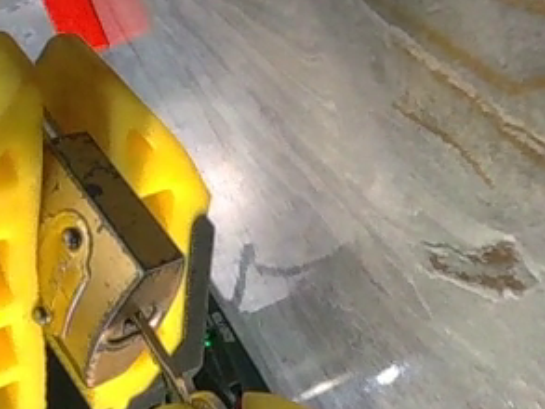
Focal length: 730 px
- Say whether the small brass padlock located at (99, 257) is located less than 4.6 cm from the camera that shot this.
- No.
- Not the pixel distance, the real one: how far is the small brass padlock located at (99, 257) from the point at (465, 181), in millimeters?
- Somewhere around 48 mm.
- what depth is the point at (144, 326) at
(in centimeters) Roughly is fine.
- 10 cm from the camera.
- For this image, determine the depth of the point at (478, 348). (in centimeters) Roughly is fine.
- I'd estimate 9 cm.
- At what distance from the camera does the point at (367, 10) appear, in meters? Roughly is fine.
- It's roughly 0.08 m from the lens.
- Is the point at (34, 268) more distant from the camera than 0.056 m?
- Yes.
